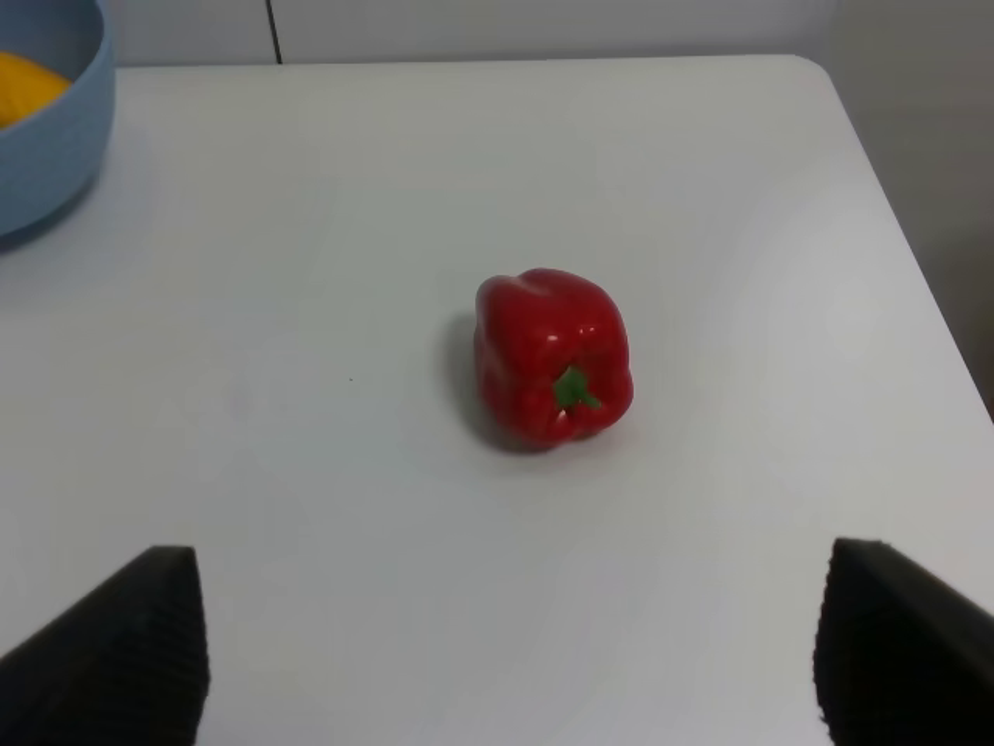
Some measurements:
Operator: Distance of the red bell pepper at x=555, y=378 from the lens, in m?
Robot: Estimated at 0.437 meters.
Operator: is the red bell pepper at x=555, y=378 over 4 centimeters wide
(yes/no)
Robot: Yes
